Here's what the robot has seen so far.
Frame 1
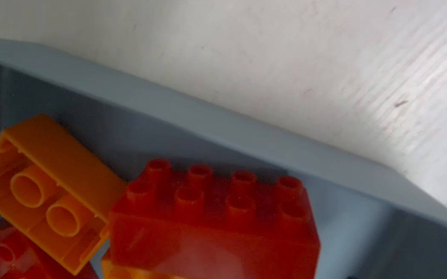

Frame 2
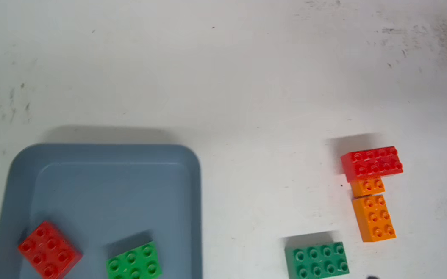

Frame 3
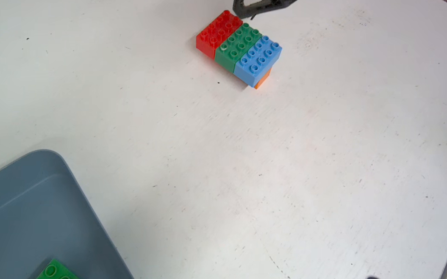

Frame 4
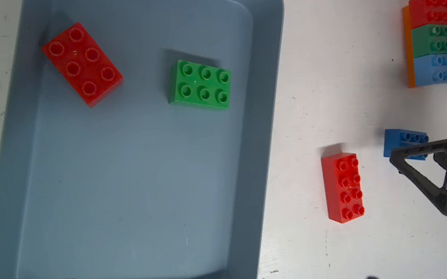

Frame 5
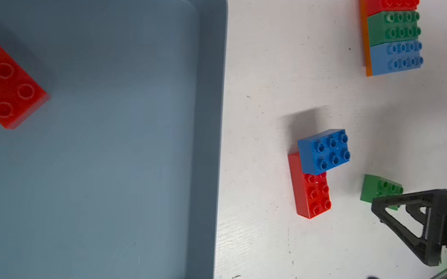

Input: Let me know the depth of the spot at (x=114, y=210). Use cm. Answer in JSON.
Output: {"result_cm": 22.9}
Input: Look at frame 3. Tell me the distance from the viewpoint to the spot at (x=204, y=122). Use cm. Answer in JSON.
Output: {"result_cm": 35.5}
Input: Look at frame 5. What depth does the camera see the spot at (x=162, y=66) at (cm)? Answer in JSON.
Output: {"result_cm": 24.2}
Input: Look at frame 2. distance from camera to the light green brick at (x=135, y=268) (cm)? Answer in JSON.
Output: {"result_cm": 28.0}
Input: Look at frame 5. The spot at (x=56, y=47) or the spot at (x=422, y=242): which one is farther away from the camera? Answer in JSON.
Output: {"result": "spot at (x=422, y=242)"}
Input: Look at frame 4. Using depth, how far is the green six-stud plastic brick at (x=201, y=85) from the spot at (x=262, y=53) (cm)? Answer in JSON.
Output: {"result_cm": 6.8}
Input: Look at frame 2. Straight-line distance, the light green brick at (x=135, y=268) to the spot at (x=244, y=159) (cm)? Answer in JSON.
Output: {"result_cm": 16.6}
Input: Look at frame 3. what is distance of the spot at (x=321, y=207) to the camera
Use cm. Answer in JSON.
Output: {"result_cm": 32.4}
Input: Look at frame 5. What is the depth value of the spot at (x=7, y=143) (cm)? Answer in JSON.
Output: {"result_cm": 19.6}
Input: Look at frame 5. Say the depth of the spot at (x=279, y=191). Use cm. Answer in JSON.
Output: {"result_cm": 30.4}
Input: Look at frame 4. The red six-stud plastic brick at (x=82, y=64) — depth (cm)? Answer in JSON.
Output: {"result_cm": 20.0}
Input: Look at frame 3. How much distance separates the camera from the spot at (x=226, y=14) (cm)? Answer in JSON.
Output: {"result_cm": 38.3}
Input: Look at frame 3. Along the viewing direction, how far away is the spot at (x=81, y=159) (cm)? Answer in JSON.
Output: {"result_cm": 32.0}
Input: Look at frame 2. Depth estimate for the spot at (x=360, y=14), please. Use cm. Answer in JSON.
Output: {"result_cm": 47.1}
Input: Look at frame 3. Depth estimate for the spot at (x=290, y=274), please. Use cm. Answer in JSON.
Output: {"result_cm": 29.0}
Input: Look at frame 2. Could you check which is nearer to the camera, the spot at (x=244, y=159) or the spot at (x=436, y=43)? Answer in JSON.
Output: {"result": "spot at (x=244, y=159)"}
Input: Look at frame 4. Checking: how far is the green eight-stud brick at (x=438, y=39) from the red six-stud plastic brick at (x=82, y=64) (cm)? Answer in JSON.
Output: {"result_cm": 37.2}
